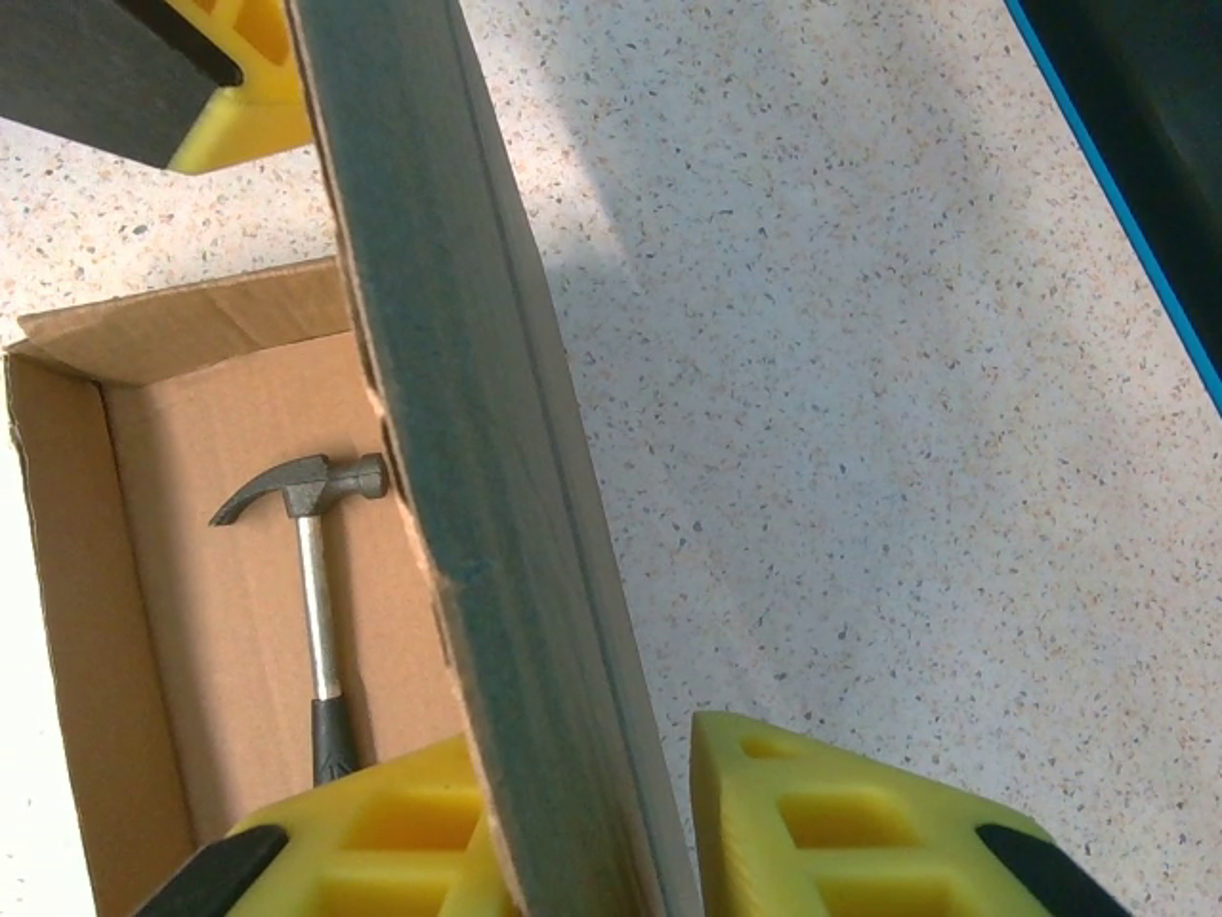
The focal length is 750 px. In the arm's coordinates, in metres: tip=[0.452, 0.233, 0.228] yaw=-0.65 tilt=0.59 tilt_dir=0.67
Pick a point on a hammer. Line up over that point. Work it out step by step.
Hammer: at (312, 486)
Spot straight below the gripper: (537, 610)
Offset right in the image ≈ -0.087 m
Offset up in the image ≈ 0.050 m
Image right, in the arm's axes = (cos(yaw), sin(yaw)) = (cos(-0.65), sin(-0.65)) = (0.796, -0.605)
Image up, in the arm's axes = (-sin(yaw), cos(yaw)) = (0.605, 0.796)
Move = offset right × image right + offset up × image up = -0.087 × (0.796, -0.605) + 0.050 × (0.605, 0.796) = (-0.039, 0.092) m
Goal = tip + move = (0.452, 0.233) + (-0.039, 0.092) = (0.413, 0.325) m
Distance to move = √((-0.039)² + 0.092²) = 0.100 m
Lined up before the move (within 0.02 m)? 0.100 ≥ 0.02, so no
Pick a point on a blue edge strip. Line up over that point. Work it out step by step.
Blue edge strip: at (1159, 281)
Spot straight below the gripper: (537, 610)
Offset right in the image ≈ 0.298 m
Offset up in the image ≈ 0.149 m
Image right, in the arm's axes = (cos(yaw), sin(yaw)) = (cos(-0.65), sin(-0.65)) = (0.796, -0.605)
Image up, in the arm's axes = (-sin(yaw), cos(yaw)) = (0.605, 0.796)
Move = offset right × image right + offset up × image up = 0.298 × (0.796, -0.605) + 0.149 × (0.605, 0.796) = (0.327, -0.062) m
Goal = tip + move = (0.452, 0.233) + (0.327, -0.062) = (0.779, 0.171) m
Distance to move = √(0.327² + (-0.062)²) = 0.333 m
Lined up before the move (within 0.02 m)? 0.333 ≥ 0.02, so no
